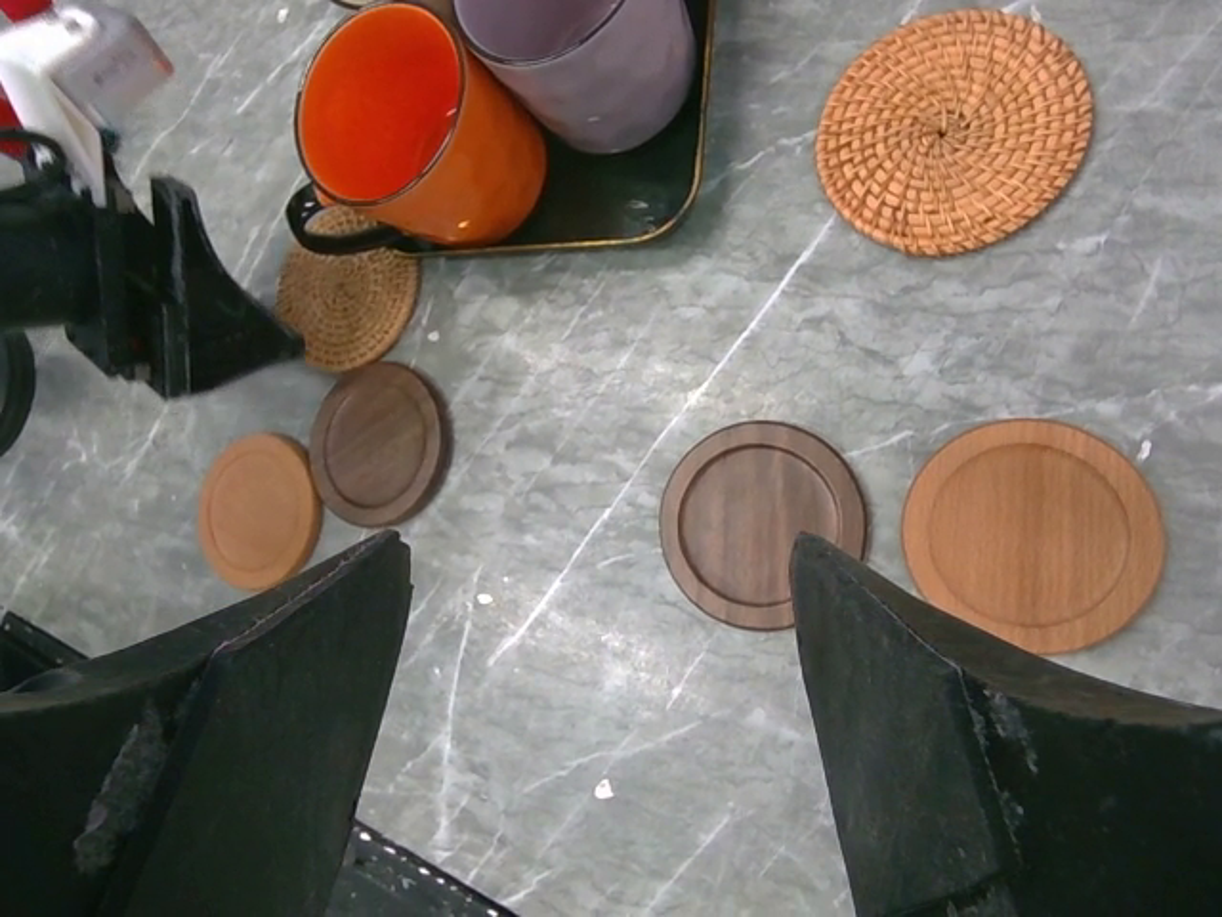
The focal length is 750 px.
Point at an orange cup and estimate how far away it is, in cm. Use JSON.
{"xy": [413, 142], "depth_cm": 37.4}
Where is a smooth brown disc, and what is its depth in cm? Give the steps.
Pixel: (760, 482)
Edge pixels: (684, 593), (832, 449)
Size in the image = √((832 - 684)² + (593 - 449)²) = 206 px
Actual size ≈ 8.9 cm
Distance = focal length × actual size / size in the image = 750 × 8.9 / 206 = 32.4 cm
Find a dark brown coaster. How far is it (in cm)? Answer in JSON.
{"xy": [379, 438], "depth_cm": 40.3}
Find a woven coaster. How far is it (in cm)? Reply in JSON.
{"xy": [957, 125], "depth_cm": 31.2}
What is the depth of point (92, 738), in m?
0.062
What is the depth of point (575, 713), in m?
0.351
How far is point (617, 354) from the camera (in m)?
0.363
